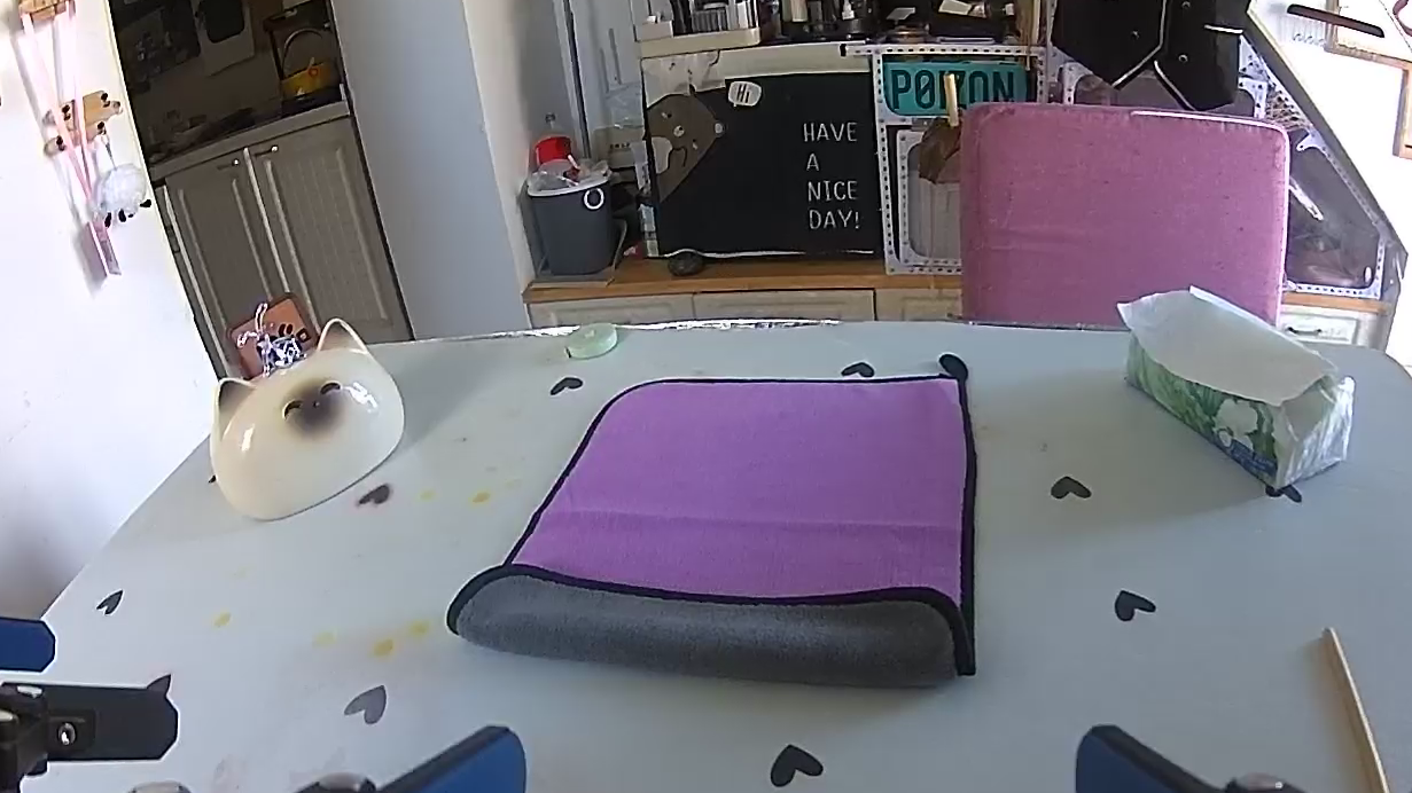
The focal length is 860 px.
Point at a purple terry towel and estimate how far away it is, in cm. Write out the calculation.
Location: (728, 526)
Opposite edges: (528, 530), (970, 530)
Size in the image = 970 − 528 = 442 px
Real size ≈ 29.1 cm
Distance from the camera = focal length × real size / size in the image = 860 × 29.1 / 442 = 56.6 cm
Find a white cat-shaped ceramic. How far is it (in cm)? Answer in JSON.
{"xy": [302, 433], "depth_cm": 57.8}
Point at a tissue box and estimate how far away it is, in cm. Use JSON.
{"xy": [1232, 376], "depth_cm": 53.2}
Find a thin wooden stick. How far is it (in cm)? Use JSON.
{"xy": [1365, 738], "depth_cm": 35.9}
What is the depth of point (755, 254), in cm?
219.0
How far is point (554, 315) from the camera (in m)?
2.304
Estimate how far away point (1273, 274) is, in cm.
170.8
